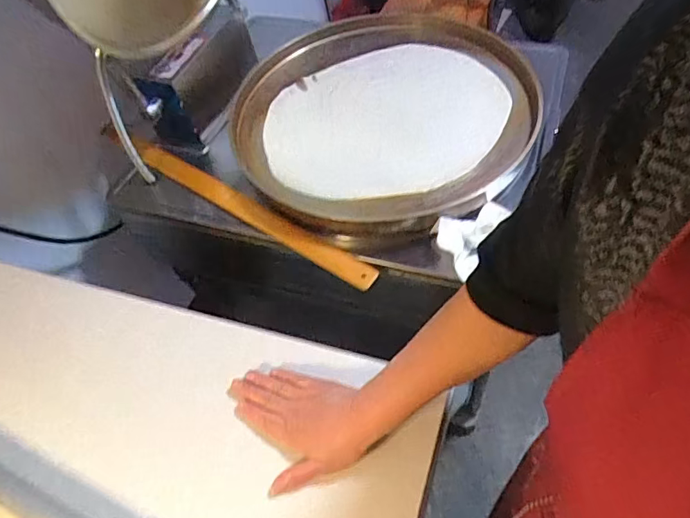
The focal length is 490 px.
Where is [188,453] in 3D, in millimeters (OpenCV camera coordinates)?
(-179, 224, 588)

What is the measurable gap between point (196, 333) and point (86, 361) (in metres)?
0.15

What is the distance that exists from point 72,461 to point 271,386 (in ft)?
0.80

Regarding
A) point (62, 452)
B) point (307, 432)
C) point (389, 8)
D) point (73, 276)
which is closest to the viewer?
point (307, 432)

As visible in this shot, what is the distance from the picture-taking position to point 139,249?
3.540 ft

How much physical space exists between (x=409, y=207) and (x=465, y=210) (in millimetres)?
92

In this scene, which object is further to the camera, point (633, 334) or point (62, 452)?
point (62, 452)

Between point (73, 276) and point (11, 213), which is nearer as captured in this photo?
point (11, 213)

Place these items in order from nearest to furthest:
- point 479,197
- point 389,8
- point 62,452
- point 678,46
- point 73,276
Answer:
point 678,46, point 62,452, point 479,197, point 73,276, point 389,8

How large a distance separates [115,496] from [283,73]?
2.750 feet

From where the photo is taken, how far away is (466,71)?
3.217 feet

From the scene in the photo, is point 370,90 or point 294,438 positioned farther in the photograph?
point 370,90

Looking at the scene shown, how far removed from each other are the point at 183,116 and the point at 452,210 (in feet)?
1.78

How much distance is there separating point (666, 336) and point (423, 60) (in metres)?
0.95

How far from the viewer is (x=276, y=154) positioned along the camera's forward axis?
0.87 metres

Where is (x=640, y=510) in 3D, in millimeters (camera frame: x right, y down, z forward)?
(141, 120, 222)

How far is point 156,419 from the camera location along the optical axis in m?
0.62

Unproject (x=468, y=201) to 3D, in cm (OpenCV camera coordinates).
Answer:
(20.1, -9.3, 77.7)

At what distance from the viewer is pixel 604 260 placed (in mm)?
225

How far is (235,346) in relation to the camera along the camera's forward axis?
2.131 feet

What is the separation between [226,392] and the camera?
2.018ft

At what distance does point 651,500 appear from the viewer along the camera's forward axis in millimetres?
214

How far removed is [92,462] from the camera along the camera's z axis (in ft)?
1.96
